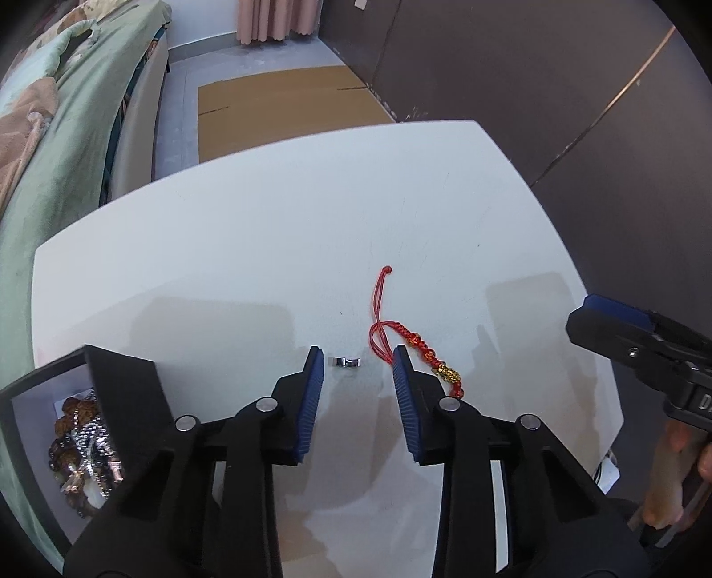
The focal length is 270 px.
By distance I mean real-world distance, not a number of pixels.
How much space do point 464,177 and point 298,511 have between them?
258 millimetres

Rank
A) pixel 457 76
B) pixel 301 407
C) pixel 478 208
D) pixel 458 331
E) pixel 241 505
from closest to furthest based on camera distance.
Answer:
pixel 241 505 < pixel 301 407 < pixel 458 331 < pixel 478 208 < pixel 457 76

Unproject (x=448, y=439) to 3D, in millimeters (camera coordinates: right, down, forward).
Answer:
(26, 44, 65)

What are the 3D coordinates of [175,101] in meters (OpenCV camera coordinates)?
(-0.747, -0.764, 0.750)

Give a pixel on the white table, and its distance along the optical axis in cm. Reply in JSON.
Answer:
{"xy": [267, 249], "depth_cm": 14.9}

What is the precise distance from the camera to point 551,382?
0.16 m

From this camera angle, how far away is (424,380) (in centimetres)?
9.2

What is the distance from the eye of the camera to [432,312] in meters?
0.16

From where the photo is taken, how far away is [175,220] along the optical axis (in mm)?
141

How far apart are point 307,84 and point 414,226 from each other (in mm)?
1088

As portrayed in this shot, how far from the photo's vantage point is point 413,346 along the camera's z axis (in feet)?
0.48

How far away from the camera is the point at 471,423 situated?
0.07m

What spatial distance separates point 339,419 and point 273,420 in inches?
2.54

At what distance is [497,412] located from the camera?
14.3 centimetres

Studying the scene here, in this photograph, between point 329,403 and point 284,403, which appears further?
point 329,403

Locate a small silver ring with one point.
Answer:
(343, 361)

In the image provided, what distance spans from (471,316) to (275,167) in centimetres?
16.2

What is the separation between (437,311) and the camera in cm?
15.7

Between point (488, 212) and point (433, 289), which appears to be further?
point (488, 212)

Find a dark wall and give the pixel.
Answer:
[556, 88]

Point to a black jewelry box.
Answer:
(84, 427)
